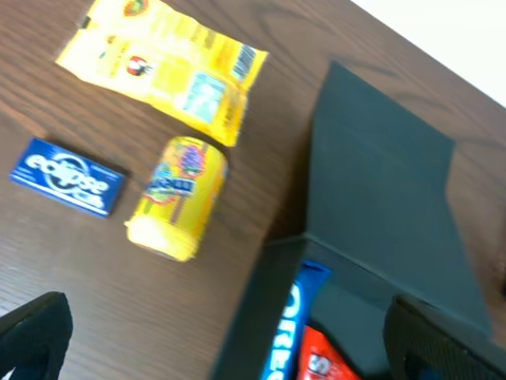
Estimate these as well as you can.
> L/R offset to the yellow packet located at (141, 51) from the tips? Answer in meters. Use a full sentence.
Taken left-right from the claw, the yellow packet located at (141, 51) is located 0.074 meters left.
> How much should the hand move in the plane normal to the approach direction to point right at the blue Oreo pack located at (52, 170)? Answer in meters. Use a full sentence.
Aligning the claw with the blue Oreo pack located at (52, 170) in gripper coordinates takes 0.134 meters left and 0.030 meters down.
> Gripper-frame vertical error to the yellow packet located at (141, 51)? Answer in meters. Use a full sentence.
The TCP, moving up or down in the gripper's own frame to center on the yellow packet located at (141, 51), needs to go 0.050 meters up.
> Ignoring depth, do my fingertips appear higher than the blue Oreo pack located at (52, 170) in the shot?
No.
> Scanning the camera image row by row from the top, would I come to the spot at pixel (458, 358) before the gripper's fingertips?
No.
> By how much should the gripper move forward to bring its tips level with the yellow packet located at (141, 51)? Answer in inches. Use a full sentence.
In the pointing direction, the distance still to close between the jaws and the yellow packet located at (141, 51) is 10.1 inches.
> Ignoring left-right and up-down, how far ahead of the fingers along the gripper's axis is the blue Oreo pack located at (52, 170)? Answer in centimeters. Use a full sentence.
Along the tool axis, the blue Oreo pack located at (52, 170) sits beyond the tool tip by 17.4 centimeters.
